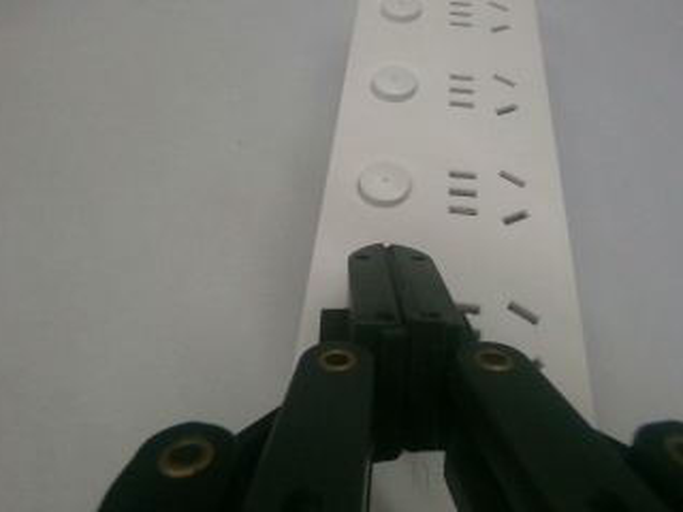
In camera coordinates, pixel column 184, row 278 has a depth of 150 mm.
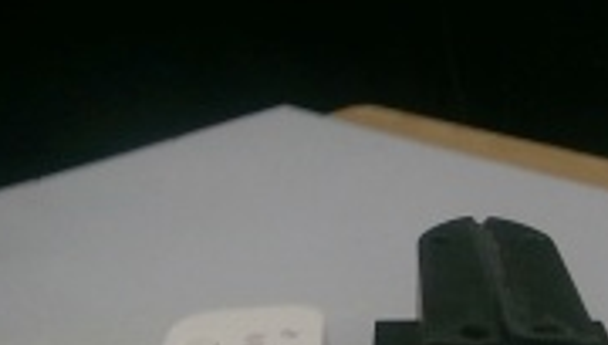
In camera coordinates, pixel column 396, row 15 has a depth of 1583 mm.
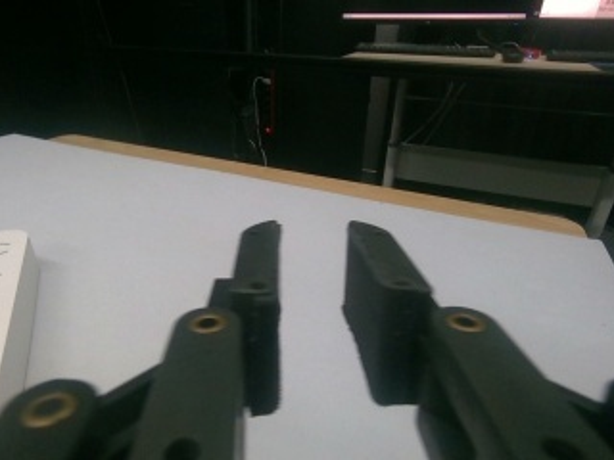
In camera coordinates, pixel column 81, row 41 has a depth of 1360 mm.
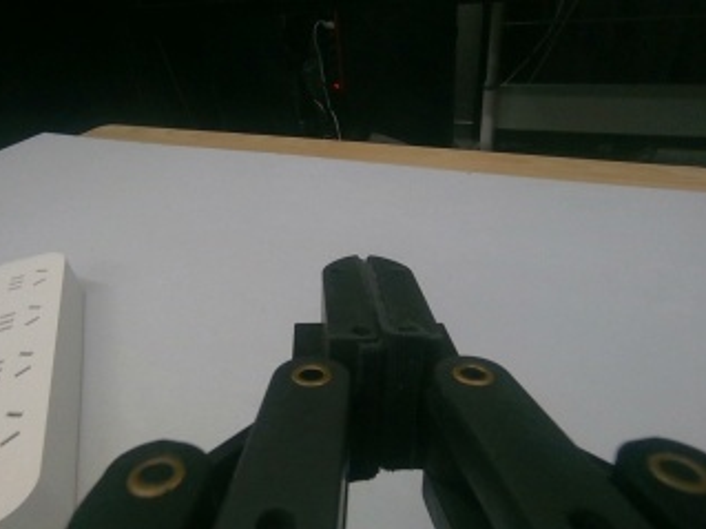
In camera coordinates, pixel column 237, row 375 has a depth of 255 mm.
